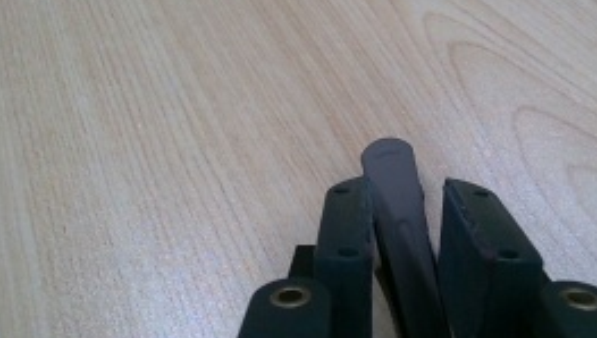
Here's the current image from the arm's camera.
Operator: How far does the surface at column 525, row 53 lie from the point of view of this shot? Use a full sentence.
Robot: In camera coordinates, the surface at column 525, row 53 has a depth of 13.5 centimetres.
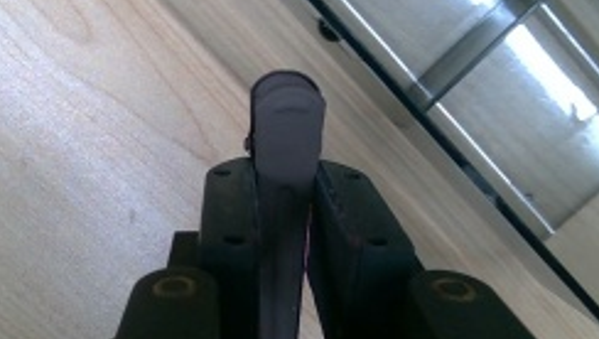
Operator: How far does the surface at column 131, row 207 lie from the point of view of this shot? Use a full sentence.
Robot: In camera coordinates, the surface at column 131, row 207 has a depth of 15.1 centimetres.
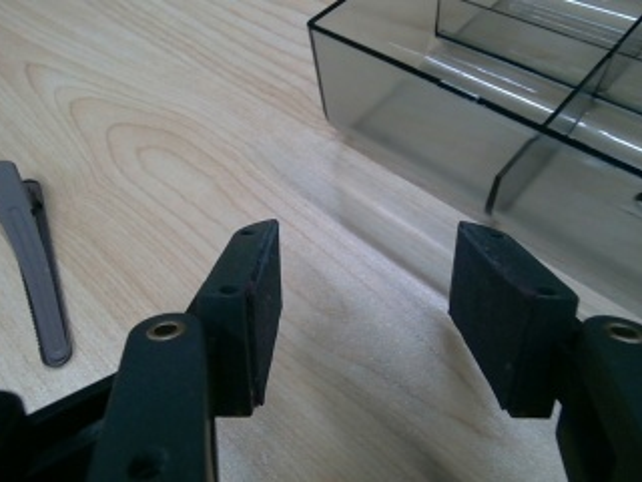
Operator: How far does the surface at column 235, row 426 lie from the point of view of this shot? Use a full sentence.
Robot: In camera coordinates, the surface at column 235, row 426 has a depth of 10.6 centimetres.
